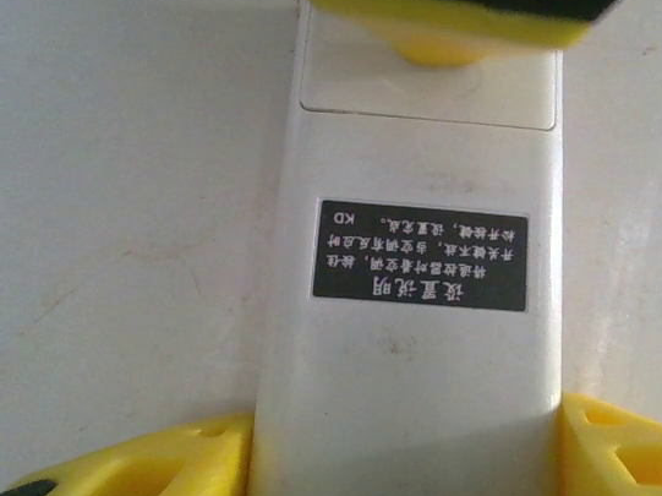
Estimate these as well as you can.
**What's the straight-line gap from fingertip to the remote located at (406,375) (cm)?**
about 2.1 cm

